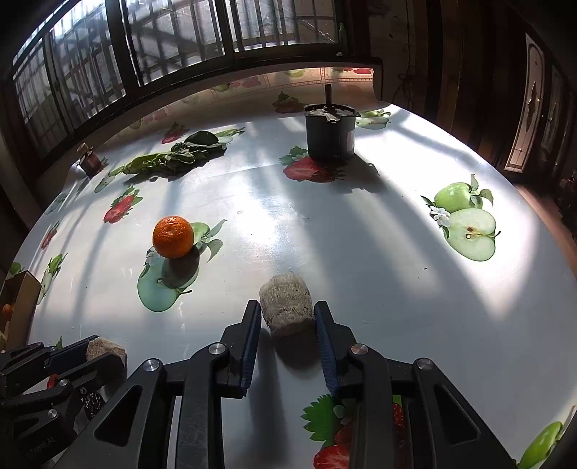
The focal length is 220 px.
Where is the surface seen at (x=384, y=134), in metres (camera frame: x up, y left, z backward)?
(0.167, -0.144, -0.268)

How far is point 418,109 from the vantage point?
0.897m

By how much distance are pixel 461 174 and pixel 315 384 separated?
0.236 metres

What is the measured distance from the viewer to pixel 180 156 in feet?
0.865

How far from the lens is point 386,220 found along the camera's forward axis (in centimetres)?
16.9

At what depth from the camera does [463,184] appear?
16.4cm

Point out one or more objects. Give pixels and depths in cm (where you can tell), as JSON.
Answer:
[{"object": "small jar", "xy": [90, 161]}, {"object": "black pot", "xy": [330, 132], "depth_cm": 20.7}, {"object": "tangerine", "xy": [173, 236], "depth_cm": 15.3}]

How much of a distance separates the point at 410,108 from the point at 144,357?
4.729ft

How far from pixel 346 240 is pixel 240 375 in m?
0.123

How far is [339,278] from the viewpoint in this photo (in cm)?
14.1

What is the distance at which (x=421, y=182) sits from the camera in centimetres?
19.5

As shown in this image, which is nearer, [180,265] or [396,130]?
[180,265]

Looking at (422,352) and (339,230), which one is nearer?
(422,352)

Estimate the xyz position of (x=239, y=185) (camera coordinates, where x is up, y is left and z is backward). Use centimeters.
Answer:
(6.7, 4.8, -22.5)

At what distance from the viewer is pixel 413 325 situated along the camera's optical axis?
11.2cm

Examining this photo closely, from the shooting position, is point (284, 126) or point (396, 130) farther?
point (284, 126)

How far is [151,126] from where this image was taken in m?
0.422

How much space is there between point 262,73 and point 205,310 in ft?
3.638
